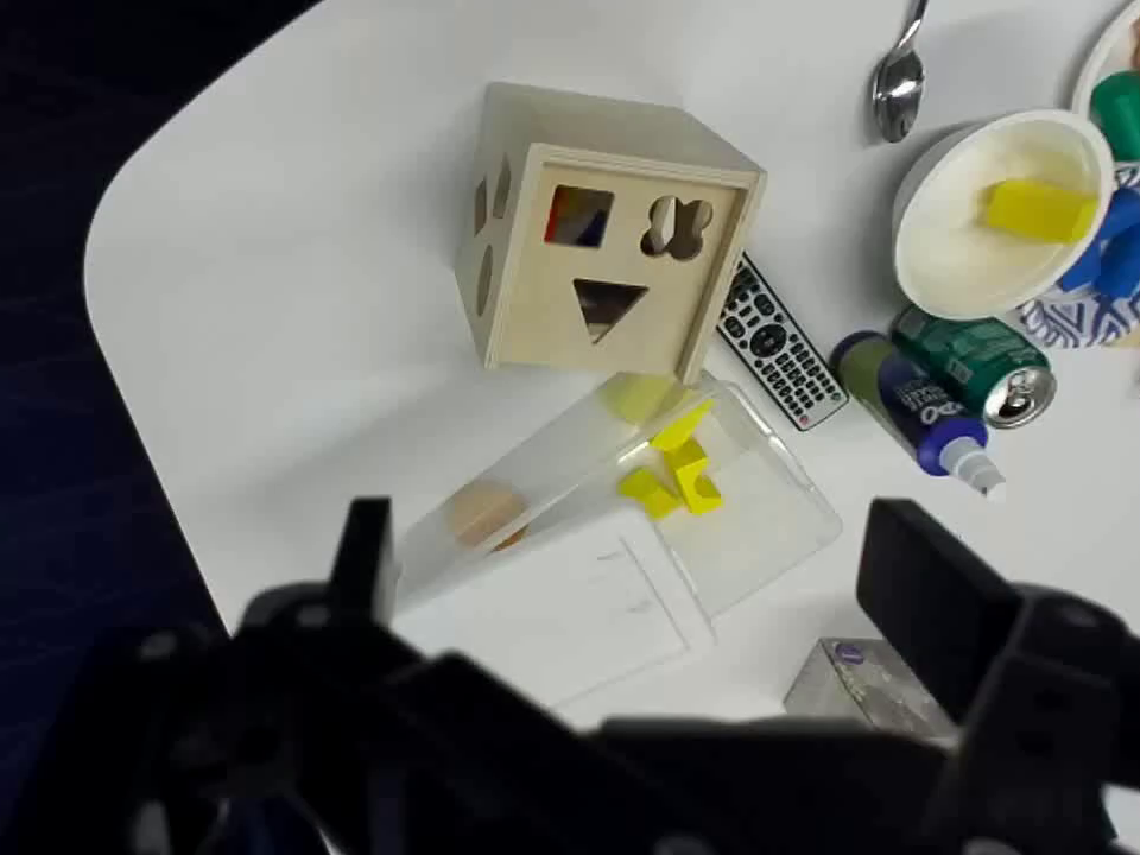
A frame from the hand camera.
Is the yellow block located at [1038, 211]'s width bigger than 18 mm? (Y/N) Y
